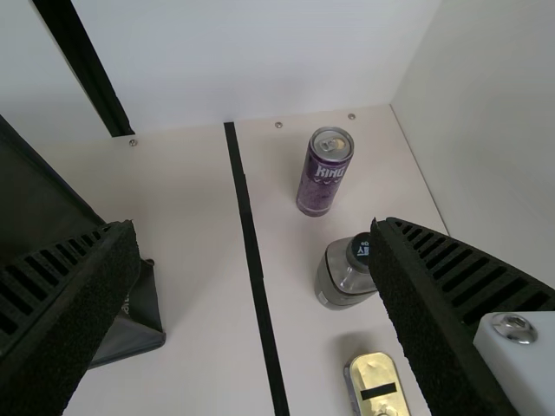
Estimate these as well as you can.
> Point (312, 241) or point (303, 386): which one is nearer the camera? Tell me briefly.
Pretty sure it's point (303, 386).
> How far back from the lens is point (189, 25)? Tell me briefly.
44.0 centimetres or so.
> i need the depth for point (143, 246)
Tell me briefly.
Maybe 50.0 centimetres.
